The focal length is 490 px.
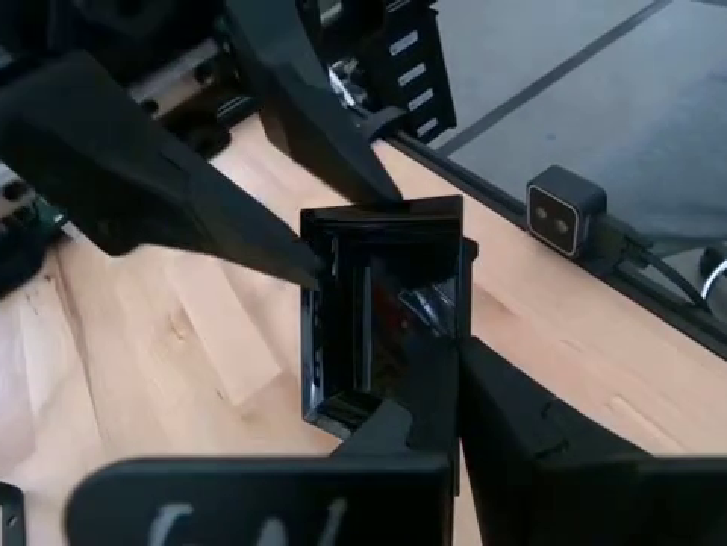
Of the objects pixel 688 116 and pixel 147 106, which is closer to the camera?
pixel 147 106

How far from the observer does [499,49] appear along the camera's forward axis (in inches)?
85.70

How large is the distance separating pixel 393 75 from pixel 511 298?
466 millimetres

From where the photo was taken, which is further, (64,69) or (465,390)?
(64,69)

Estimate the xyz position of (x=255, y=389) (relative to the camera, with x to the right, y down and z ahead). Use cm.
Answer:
(-7.6, 8.3, 35.9)

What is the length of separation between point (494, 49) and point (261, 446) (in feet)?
7.48

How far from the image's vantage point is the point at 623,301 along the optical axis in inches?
11.81

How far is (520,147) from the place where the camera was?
1.70m

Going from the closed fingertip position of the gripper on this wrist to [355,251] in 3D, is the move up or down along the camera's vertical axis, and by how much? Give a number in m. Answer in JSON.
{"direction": "up", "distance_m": 0.026}

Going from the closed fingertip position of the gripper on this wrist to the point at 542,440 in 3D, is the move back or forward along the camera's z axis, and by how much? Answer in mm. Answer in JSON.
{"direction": "back", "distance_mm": 49}

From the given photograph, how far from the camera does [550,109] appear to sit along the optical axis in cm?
178.0

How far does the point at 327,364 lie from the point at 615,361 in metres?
0.21

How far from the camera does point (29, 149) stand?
11.9 centimetres

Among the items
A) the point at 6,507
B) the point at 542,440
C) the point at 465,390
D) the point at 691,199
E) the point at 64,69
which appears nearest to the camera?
the point at 542,440

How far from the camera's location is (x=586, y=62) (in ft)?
6.25

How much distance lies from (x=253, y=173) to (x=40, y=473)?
324mm

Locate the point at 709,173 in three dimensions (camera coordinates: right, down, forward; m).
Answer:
(0.366, -0.105, 0.482)

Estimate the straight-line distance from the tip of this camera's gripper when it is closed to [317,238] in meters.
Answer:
0.05

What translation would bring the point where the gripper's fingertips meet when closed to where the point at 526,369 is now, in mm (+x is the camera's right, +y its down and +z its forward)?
(80, 39, 187)

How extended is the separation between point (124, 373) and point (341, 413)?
13.34 inches

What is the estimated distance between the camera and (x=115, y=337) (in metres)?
0.45

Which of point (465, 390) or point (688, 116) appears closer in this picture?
point (465, 390)

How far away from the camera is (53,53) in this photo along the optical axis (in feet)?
0.44

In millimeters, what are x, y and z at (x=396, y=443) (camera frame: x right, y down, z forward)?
(4, 21, 61)

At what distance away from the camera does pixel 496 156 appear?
1710 mm

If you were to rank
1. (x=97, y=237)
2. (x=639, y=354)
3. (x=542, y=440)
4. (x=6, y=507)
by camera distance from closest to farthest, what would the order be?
(x=542, y=440) < (x=97, y=237) < (x=639, y=354) < (x=6, y=507)

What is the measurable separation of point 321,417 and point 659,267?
242 millimetres
